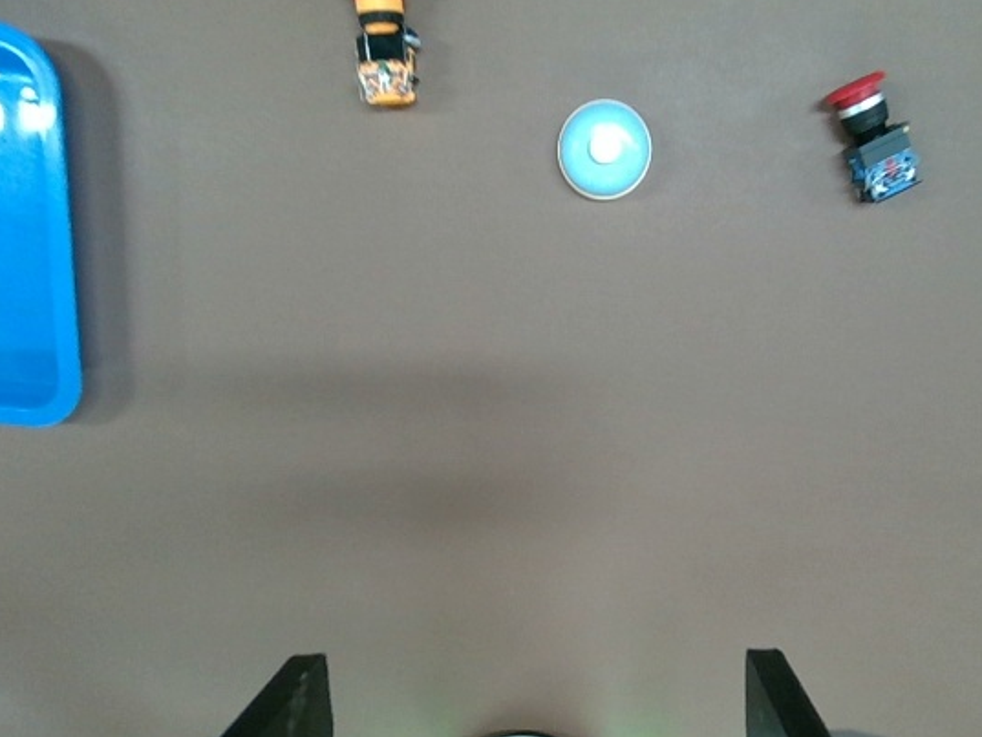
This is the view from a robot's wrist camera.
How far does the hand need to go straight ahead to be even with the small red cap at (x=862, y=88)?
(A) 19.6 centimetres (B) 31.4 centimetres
(B)
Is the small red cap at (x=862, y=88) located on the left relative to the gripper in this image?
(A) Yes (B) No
(B)
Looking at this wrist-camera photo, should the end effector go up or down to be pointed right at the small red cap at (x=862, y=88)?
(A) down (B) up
(B)
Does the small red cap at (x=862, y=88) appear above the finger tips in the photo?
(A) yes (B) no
(A)
